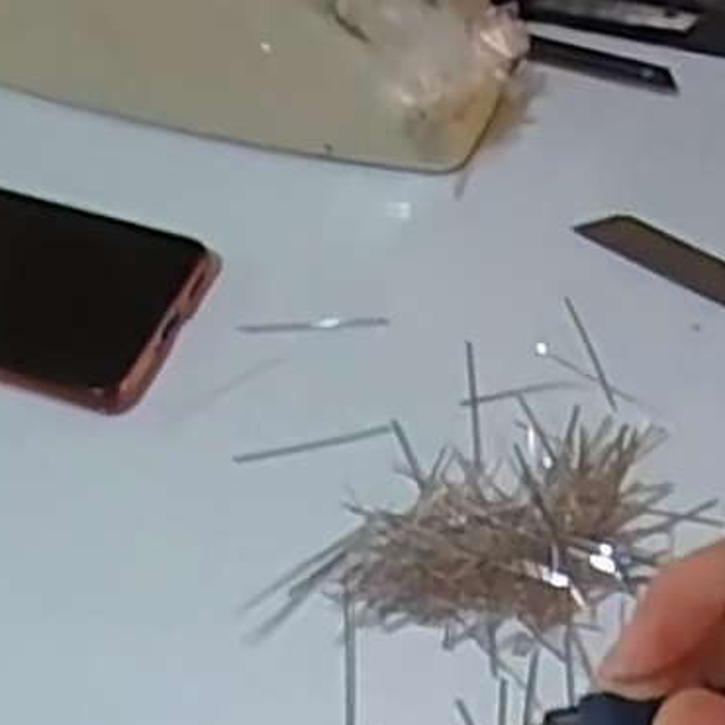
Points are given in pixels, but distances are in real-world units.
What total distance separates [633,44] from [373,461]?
220 mm

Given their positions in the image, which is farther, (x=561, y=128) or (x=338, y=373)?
(x=561, y=128)

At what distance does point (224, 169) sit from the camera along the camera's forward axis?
0.477 meters

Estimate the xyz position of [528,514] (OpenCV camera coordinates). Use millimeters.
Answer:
(47, 43, 378)

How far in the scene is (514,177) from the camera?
0.469 metres

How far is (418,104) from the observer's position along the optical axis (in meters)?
0.434

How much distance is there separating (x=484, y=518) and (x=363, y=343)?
2.96 inches

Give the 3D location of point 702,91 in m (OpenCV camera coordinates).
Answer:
(0.125, -0.100, 0.494)

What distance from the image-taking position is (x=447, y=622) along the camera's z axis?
0.361 meters

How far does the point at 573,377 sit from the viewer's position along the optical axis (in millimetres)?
414

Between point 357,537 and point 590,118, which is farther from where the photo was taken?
point 590,118

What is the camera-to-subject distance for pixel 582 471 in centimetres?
39.0

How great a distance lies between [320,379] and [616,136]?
0.151m

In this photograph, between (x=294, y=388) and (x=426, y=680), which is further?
(x=294, y=388)

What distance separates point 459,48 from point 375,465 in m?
0.141

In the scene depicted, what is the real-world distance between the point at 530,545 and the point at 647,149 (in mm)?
171

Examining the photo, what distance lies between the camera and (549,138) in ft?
1.591

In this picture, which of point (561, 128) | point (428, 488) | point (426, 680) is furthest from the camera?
point (561, 128)

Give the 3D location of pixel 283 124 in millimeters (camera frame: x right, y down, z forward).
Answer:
(-29, -87, 479)

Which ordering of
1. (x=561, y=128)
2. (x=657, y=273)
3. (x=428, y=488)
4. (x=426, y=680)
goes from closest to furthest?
(x=426, y=680), (x=428, y=488), (x=657, y=273), (x=561, y=128)

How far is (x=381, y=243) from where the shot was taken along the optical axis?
17.54 inches

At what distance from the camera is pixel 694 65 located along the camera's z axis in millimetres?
502

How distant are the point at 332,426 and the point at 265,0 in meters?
0.152
